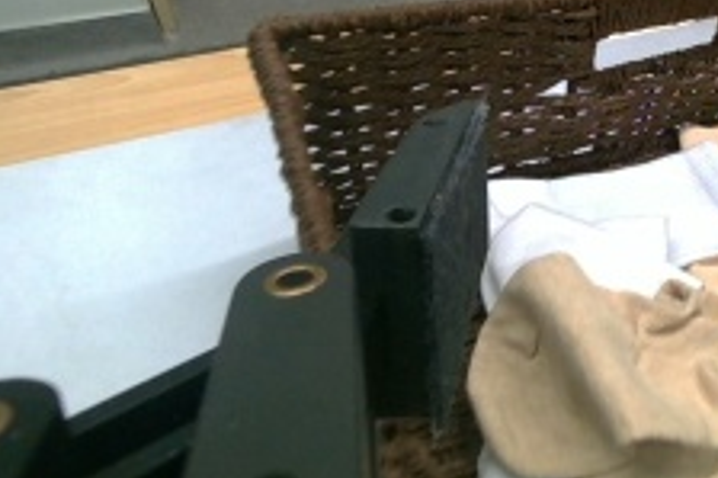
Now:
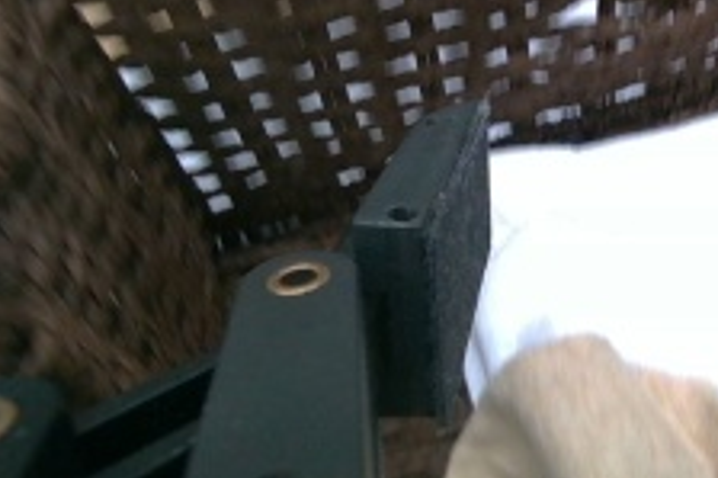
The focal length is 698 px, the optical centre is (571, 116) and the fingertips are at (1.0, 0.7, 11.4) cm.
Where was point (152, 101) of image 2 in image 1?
[308, 125]
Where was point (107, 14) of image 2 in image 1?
[304, 71]
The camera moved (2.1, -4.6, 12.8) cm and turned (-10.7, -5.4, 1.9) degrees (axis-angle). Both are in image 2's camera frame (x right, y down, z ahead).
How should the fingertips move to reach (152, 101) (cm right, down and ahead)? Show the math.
In image 1: (308, 125)
Lens distortion: small
Corrected for the turn = (308, 125) rotated by (10.7, 5.4, -1.9) degrees = (376, 3)
Shift in x = 376 - 152 = 224 px
Pixels from centre = 376 - 571 = -195 px
Depth = (focal length · move right - pixels from centre · move ahead) / shift = (698 · 2.1 - (-195) · 12.8) / 224 = (1465.8 - (-2496)) / 224 = 3961.8 / 224 = 17.7 cm
Right of the camera = (x - centre x) · depth / focal length = (152 - 571) · 17.7 / 698 = -10.6 cm
Down from the camera = (y - centre y) · depth / focal length = (101 - 116) · 17.7 / 698 = -0.4 cm
Offset = (right, down, depth) - fingertips = (-10.6, -0.4, 17.7) - (1.0, 0.7, 11.4) = (-11.6, -1.1, 6.3) cm
Is that point where the fingertips would close? no
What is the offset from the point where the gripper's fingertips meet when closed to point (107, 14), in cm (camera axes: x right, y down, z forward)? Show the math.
In image 1: (304, 71)
Lens distortion: small
Corrected for the turn = (304, 71) rotated by (10.7, 5.4, -1.9) degrees = (367, -52)
Shift in x = 367 - 107 = 260 px
Pixels from centre = 367 - 571 = -204 px
Depth = (focal length · move right - pixels from centre · move ahead) / shift = (698 · 2.1 - (-204) · 12.8) / 260 = (1465.8 - (-2611.2)) / 260 = 4077 / 260 = 15.7 cm
Right of the camera = (x - centre x) · depth / focal length = (107 - 571) · 15.7 / 698 = -10.4 cm
Down from the camera = (y - centre y) · depth / focal length = (14 - 116) · 15.7 / 698 = -2.3 cm
Offset = (right, down, depth) - fingertips = (-10.4, -2.3, 15.7) - (1.0, 0.7, 11.4) = (-11.4, -3.0, 4.3) cm
Is that point where the fingertips would close? no
